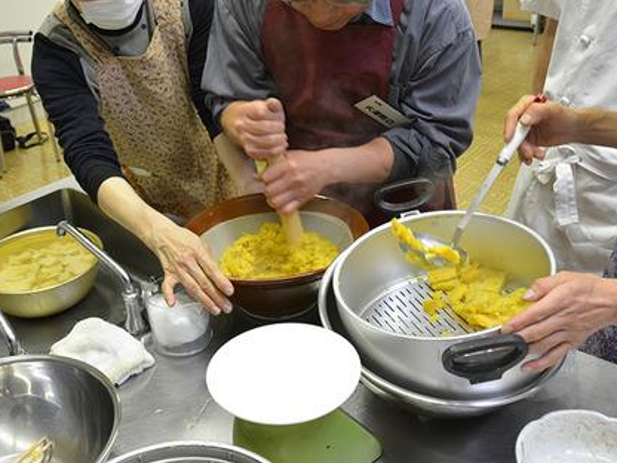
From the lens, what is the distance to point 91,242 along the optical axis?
1.40 m

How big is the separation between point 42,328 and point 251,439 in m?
0.64

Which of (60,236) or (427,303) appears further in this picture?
(60,236)

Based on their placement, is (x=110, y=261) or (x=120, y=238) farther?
(x=120, y=238)

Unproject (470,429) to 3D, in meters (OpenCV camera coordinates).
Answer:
(0.25, 0.30, 1.07)

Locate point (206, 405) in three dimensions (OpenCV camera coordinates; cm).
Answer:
(-18, 30, 117)

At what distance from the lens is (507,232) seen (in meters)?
1.22

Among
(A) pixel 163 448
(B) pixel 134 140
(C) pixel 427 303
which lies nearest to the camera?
(A) pixel 163 448

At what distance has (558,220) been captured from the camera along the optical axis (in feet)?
6.47

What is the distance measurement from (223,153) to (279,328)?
0.65 m

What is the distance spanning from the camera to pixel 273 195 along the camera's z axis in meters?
1.36

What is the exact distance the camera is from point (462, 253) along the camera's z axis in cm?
127

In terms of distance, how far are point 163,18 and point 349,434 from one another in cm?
113

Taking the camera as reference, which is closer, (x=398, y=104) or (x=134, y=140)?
(x=398, y=104)

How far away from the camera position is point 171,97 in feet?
5.68

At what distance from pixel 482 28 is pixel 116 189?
4.32m

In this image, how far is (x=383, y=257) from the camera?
4.19ft

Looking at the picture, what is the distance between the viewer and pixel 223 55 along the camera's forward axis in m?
1.52

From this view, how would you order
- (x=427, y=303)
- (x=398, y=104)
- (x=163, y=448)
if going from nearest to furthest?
1. (x=163, y=448)
2. (x=427, y=303)
3. (x=398, y=104)

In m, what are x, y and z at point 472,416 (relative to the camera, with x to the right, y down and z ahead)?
(0.24, 0.28, 1.04)

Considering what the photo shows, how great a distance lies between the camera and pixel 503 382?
98cm

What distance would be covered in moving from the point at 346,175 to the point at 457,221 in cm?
26

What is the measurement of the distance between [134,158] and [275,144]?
0.67 meters
